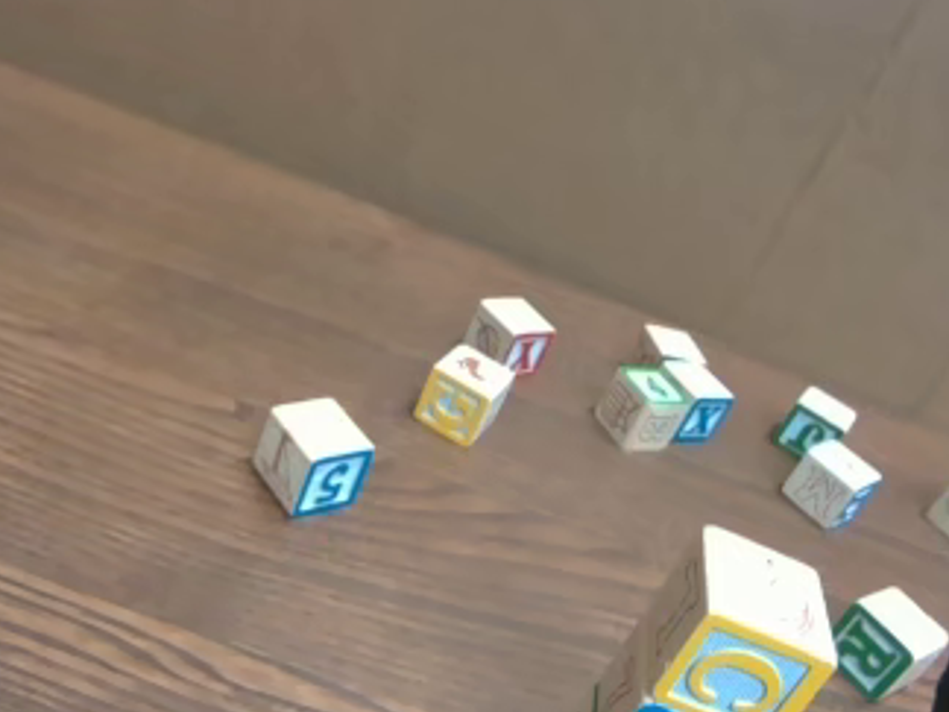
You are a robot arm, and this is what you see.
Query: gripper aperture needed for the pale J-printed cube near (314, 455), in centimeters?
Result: 3.8 centimeters.
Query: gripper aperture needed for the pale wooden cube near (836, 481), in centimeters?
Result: 3.4 centimeters.
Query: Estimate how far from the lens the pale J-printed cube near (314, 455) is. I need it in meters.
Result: 0.339 meters.
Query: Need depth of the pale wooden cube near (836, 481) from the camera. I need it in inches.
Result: 18.6 inches.
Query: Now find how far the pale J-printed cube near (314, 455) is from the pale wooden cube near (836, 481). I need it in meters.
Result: 0.279 meters.
